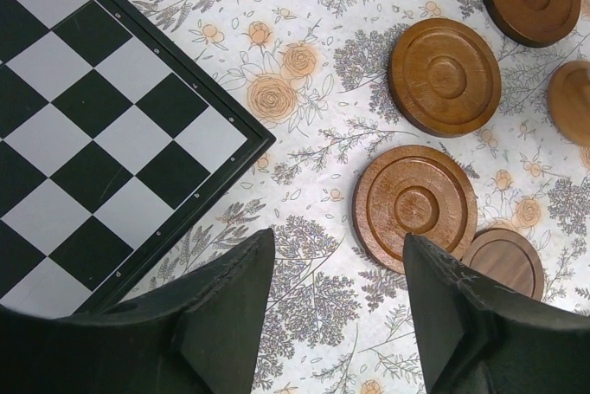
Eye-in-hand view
If you read the photo like a line of English text, does the dark brown coaster near column 443, row 67 come before or after the middle?
after
To group a napkin with the dark brown coaster near column 443, row 67, which side of the photo, right or left, should it be placed on?
right
